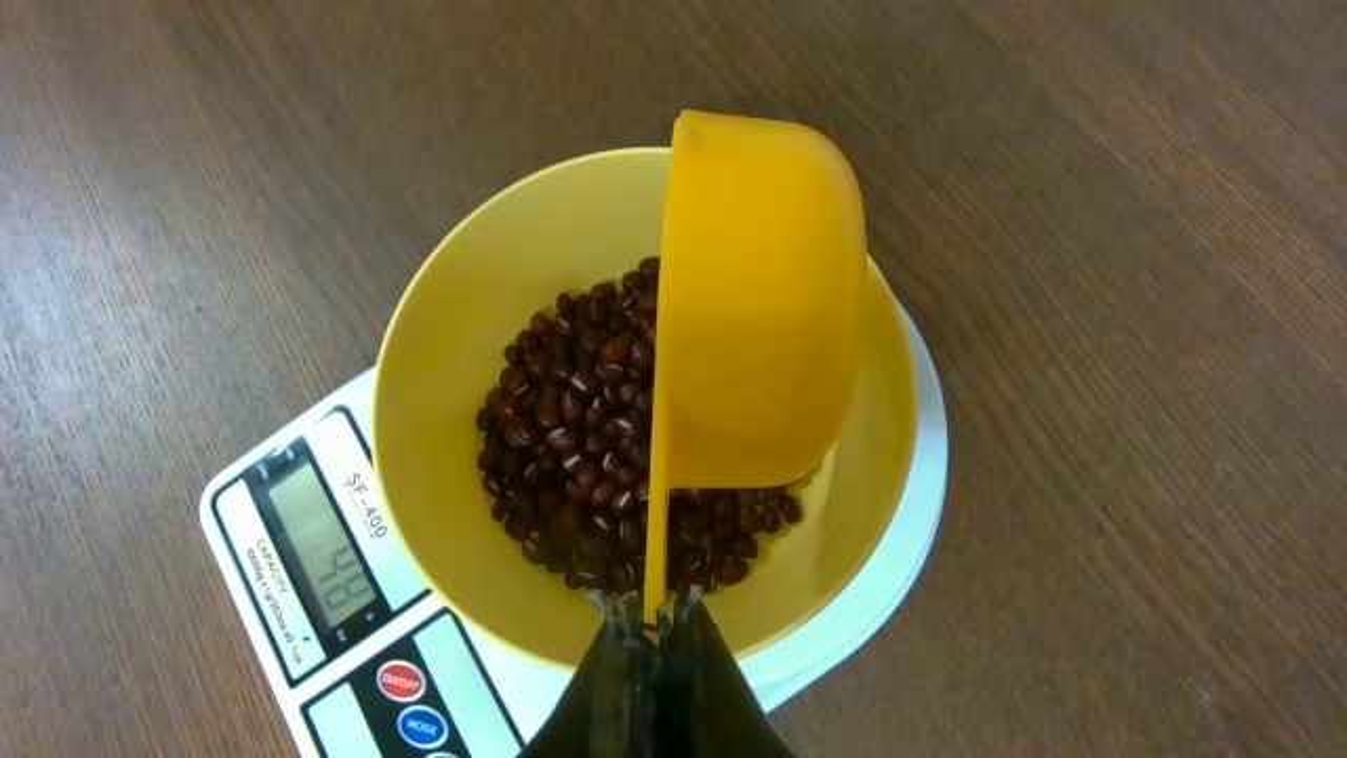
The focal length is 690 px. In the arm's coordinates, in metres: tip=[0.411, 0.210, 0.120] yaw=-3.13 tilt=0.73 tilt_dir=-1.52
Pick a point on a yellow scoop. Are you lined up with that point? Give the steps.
Yellow scoop: pixel (765, 220)
Where the gripper would land if it went straight down: (682, 607)
Offset right in the picture ≈ 0.016 m
Offset up in the picture ≈ 0.063 m
Picture right, in the arm's axes = (cos(yaw), sin(yaw)) = (cos(-3.13), sin(-3.13)) = (-1.000, -0.012)
Picture up, in the arm's axes = (-sin(yaw), cos(yaw)) = (0.012, -1.000)
Move = offset right × picture right + offset up × picture up = 0.016 × (-1.000, -0.012) + 0.063 × (0.012, -1.000) = (-0.015, -0.063) m
Goal = tip + move = (0.411, 0.210) + (-0.015, -0.063) = (0.396, 0.147) m
Length of the move = √((-0.015)² + (-0.063)²) = 0.065 m
Lined up (within 0.02 m)? 0.065 ≥ 0.02, so no
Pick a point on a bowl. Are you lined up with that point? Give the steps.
Bowl: pixel (554, 238)
Where the gripper would land if it went straight down: (682, 607)
Offset right in the picture ≈ -0.033 m
Offset up in the picture ≈ 0.093 m
Picture right, in the arm's axes = (cos(yaw), sin(yaw)) = (cos(-3.13), sin(-3.13)) = (-1.000, -0.012)
Picture up, in the arm's axes = (-sin(yaw), cos(yaw)) = (0.012, -1.000)
Move = offset right × picture right + offset up × picture up = -0.033 × (-1.000, -0.012) + 0.093 × (0.012, -1.000) = (0.034, -0.093) m
Goal = tip + move = (0.411, 0.210) + (0.034, -0.093) = (0.445, 0.117) m
Length of the move = √(0.034² + (-0.093)²) = 0.099 m
Lined up (within 0.02 m)? 0.099 ≥ 0.02, so no
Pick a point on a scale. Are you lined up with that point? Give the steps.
Scale: pixel (394, 683)
Where the gripper would land if it went straight down: (682, 607)
Offset right in the picture ≈ -0.083 m
Offset up in the picture ≈ -0.021 m
Picture right, in the arm's axes = (cos(yaw), sin(yaw)) = (cos(-3.13), sin(-3.13)) = (-1.000, -0.012)
Picture up, in the arm's axes = (-sin(yaw), cos(yaw)) = (0.012, -1.000)
Move = offset right × picture right + offset up × picture up = -0.083 × (-1.000, -0.012) + (-0.021) × (0.012, -1.000) = (0.083, 0.022) m
Goal = tip + move = (0.411, 0.210) + (0.083, 0.022) = (0.494, 0.232) m
Length of the move = √(0.083² + 0.022²) = 0.086 m
Lined up (within 0.02 m)? 0.086 ≥ 0.02, so no
